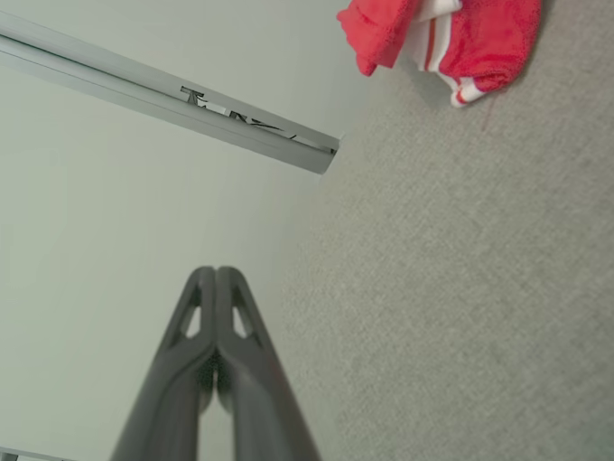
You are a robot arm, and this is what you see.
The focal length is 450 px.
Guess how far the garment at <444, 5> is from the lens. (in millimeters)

Maybe 239 millimeters.

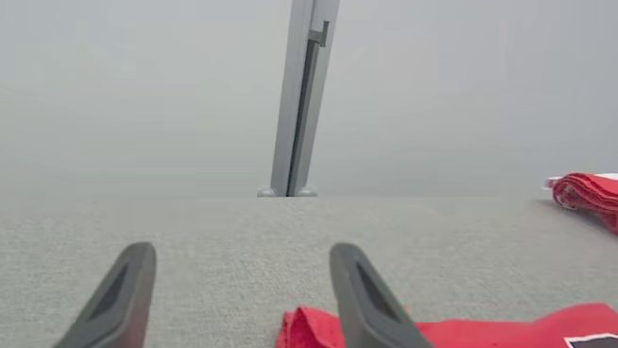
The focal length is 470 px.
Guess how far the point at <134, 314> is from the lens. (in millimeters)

Maybe 79 millimeters.

